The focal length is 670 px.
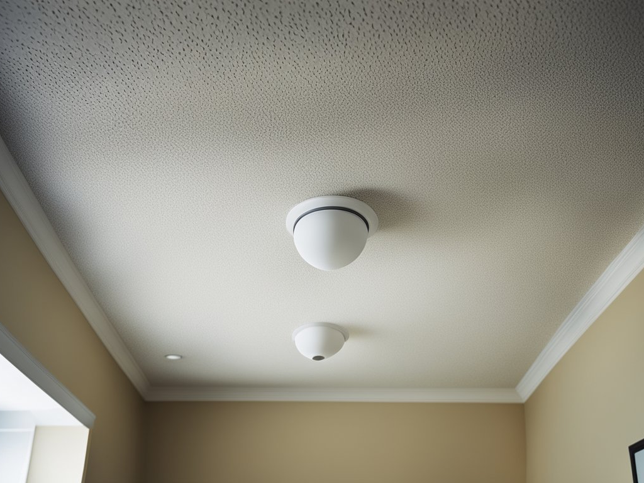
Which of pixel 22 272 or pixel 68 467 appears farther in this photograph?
pixel 68 467

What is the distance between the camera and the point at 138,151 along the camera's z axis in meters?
2.21

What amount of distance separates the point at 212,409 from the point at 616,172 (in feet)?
10.4

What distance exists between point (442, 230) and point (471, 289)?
57 cm

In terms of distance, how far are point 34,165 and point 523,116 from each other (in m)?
1.60

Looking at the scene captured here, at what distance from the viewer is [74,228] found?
2.64 m

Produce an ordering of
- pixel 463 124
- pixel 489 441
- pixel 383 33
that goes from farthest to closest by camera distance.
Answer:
pixel 489 441 → pixel 463 124 → pixel 383 33

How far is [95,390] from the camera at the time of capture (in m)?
3.44

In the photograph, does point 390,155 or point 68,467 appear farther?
point 68,467

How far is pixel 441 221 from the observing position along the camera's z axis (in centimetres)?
254

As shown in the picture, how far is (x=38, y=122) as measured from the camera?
2.09 metres

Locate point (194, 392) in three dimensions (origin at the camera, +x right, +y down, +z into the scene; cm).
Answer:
(-85, 101, 454)

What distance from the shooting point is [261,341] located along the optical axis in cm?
371

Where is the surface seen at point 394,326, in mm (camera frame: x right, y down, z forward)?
(373, 441, 3486)

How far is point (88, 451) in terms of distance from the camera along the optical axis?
3.35 metres

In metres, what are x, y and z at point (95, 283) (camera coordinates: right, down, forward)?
(-1.02, 0.19, 3.06)

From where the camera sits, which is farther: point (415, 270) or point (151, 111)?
point (415, 270)

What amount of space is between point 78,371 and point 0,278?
96 centimetres

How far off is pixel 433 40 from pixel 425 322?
6.30 feet

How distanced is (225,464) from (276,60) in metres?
3.24

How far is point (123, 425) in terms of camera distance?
3.99 meters

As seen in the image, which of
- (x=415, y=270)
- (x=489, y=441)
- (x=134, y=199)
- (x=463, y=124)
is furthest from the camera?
(x=489, y=441)

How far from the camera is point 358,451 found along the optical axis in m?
4.41
